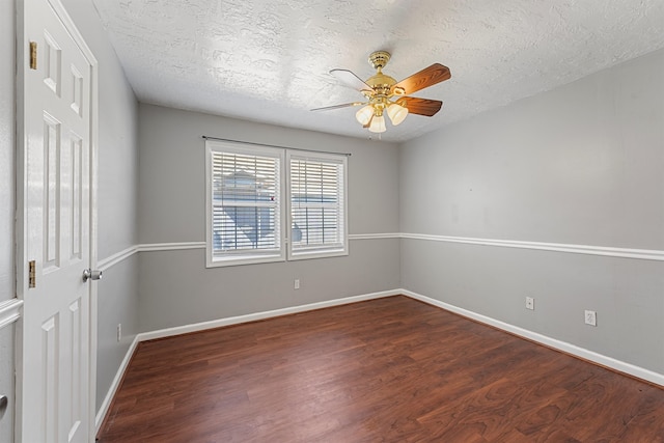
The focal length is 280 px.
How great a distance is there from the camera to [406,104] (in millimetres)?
2100

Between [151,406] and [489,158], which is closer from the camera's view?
[151,406]

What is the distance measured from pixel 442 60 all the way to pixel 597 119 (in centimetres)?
145

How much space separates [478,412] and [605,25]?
2594 millimetres

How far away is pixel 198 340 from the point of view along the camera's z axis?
2.83m

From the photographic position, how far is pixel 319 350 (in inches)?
103

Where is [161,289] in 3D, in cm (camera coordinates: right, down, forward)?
(-179, 72, 291)

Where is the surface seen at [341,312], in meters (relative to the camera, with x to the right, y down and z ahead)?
(0.13, 1.20, 3.63)

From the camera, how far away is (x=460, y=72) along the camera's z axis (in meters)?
2.34

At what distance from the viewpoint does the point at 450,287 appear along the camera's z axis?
3.68 m

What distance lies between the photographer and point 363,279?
13.7 feet

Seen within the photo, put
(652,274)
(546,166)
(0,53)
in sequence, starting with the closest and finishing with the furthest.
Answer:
(0,53)
(652,274)
(546,166)

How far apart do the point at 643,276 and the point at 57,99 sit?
147 inches

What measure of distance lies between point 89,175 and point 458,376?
2.76 meters

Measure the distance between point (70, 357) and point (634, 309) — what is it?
3.65 m

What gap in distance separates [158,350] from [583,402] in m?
3.42

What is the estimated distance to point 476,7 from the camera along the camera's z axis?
5.32 feet

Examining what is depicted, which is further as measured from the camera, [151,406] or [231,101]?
[231,101]

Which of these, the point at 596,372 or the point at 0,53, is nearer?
the point at 0,53

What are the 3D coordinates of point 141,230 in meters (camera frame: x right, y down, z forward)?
(-1.95, 0.10, 2.83)

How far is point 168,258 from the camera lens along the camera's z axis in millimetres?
2949

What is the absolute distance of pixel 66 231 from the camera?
3.87 ft

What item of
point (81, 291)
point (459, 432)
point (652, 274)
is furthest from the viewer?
point (652, 274)
